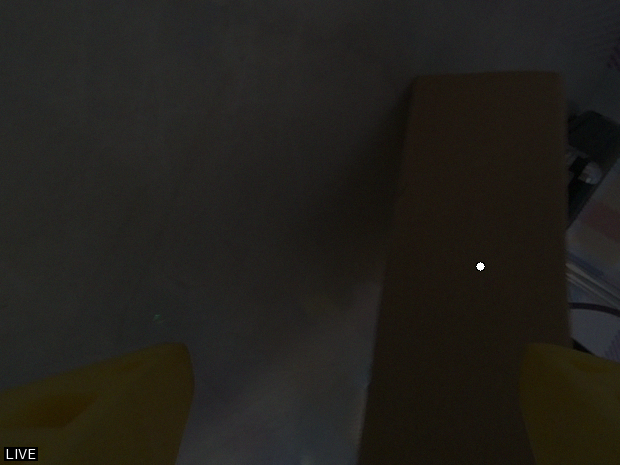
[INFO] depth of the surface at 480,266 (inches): 5.2
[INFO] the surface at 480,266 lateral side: right
